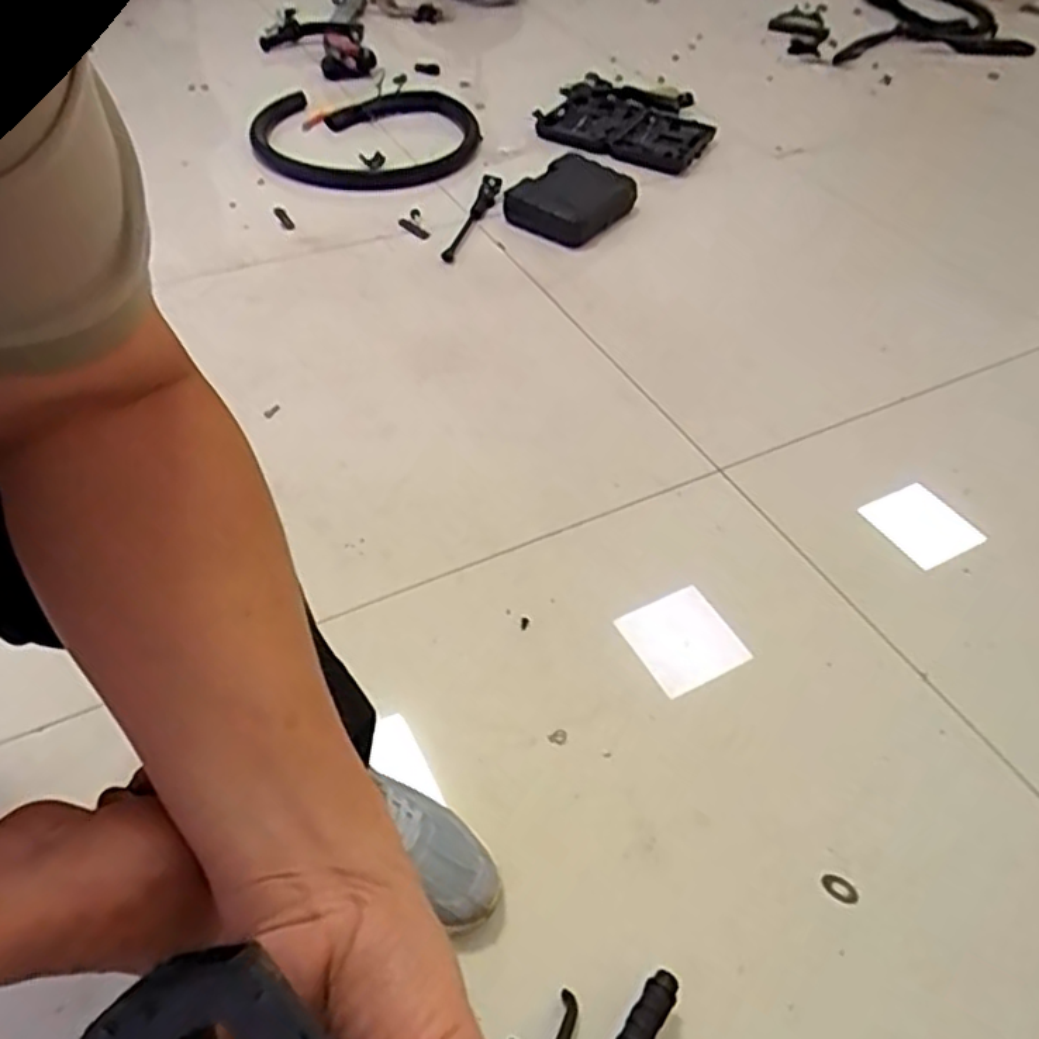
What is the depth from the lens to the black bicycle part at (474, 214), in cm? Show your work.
Edges: (496, 176), (448, 263)
True span across the line of sight ~ 19.0 cm
Span in the image = sqrt((496 - 448)**2 + (263 - 176)**2) = 99 px
Focal length ~ 800 px
Distance = focal length * true span / span in the image = 800 * 19.0 / 99 = 153.5 cm
